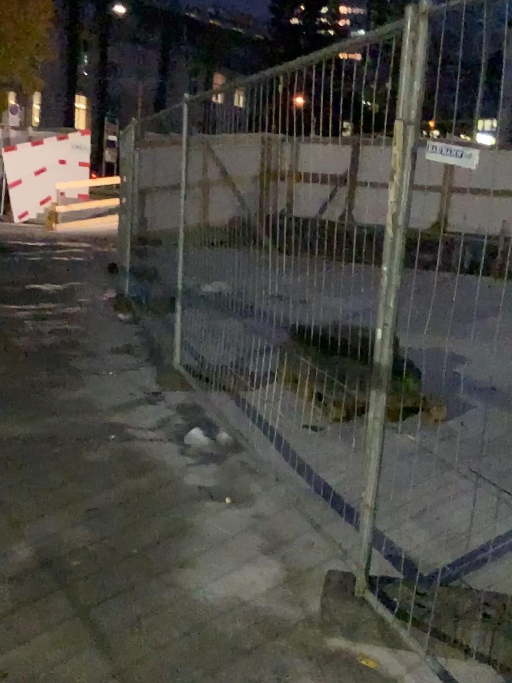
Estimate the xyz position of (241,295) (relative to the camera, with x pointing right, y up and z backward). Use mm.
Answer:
(-78, 242, -4831)

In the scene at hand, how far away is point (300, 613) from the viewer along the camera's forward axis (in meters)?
3.09

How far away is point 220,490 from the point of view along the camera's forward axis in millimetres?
4199

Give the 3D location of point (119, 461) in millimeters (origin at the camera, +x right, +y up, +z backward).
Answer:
(-691, -603, -4483)

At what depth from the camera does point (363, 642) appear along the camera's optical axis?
2.90 metres

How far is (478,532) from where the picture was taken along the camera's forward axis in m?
3.85

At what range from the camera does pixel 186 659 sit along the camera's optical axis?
8.99 feet

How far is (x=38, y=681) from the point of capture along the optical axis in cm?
256

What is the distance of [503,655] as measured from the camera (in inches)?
110

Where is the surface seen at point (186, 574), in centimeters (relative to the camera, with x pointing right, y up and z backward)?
(-26, -87, -332)

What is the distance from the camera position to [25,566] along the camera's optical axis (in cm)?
328

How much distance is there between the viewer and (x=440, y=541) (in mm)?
3765
